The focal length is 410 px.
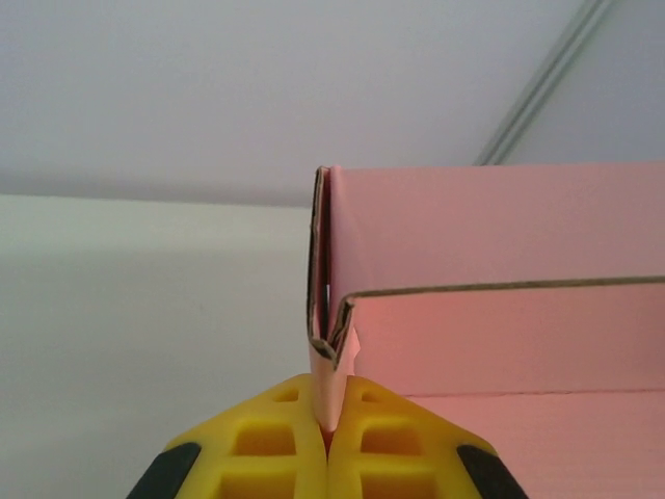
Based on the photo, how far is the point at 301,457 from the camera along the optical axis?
2.37 inches

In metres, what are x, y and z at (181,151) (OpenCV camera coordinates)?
(-0.183, -0.122, 0.503)

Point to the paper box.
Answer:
(488, 301)

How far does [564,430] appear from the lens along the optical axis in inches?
5.44

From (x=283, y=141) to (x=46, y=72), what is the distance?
276 millimetres

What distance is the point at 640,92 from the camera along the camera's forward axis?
1.965ft

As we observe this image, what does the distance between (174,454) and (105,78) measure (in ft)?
1.475

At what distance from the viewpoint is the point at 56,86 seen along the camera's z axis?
0.392 m

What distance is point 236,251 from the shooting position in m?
0.485

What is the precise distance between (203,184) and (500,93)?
52.1 centimetres

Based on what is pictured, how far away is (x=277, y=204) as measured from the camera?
640 millimetres

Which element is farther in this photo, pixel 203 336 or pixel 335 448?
pixel 203 336

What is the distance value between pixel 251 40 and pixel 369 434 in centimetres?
46.9

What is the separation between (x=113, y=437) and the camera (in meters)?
0.281

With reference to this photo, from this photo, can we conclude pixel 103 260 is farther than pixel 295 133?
No

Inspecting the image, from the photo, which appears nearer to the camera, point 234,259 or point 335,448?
point 335,448

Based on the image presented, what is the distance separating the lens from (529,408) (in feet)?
0.464

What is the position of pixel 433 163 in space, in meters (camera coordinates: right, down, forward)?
(0.195, -0.159, 0.756)
